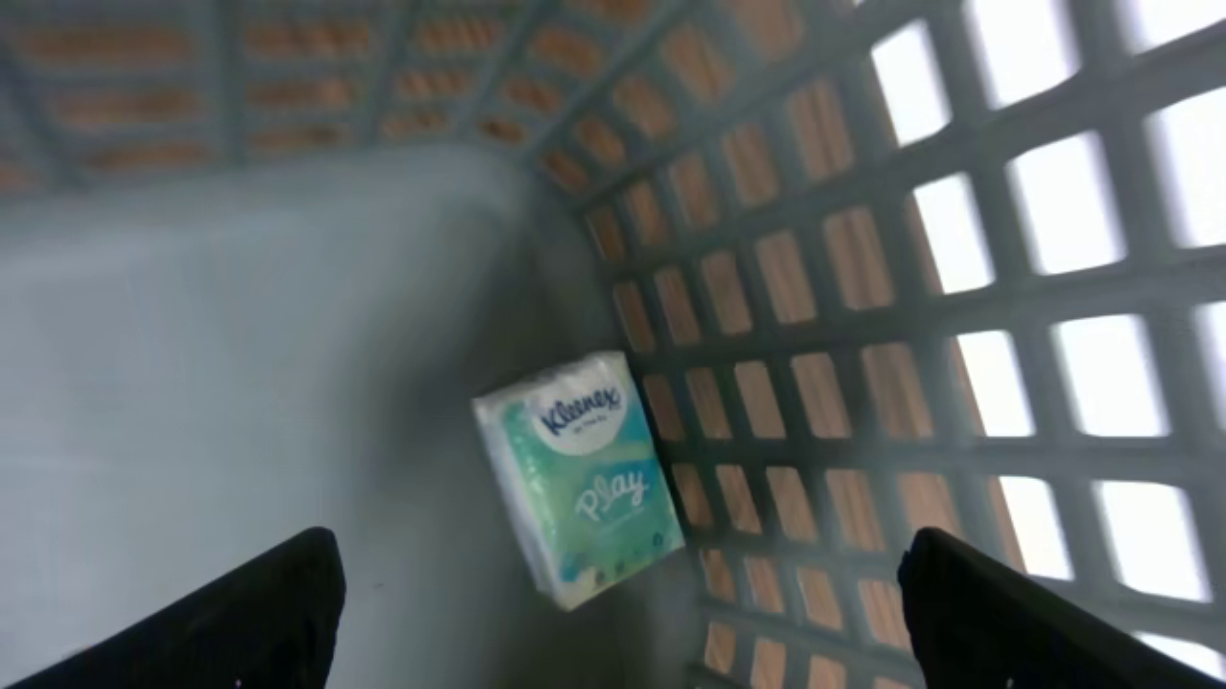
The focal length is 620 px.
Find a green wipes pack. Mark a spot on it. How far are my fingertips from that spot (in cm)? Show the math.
Where the fingertips would meet: at (611, 565), depth ≈ 9.5 cm
Green wipes pack: at (564, 422), depth ≈ 20.2 cm
Ahead = object depth - fingertip depth = 20.2 - 9.5 = 10.7 cm
Right of the fingertips ≈ -1.6 cm
Down from the fingertips ≈ -0.9 cm
Straight-line distance = √(ahead² + right² + down²) = √(10.7² + (-1.6)² + (-0.9)²) = 10.9 cm
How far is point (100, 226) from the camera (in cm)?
16.2
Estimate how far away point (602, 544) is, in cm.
20.6
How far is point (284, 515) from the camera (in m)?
0.184
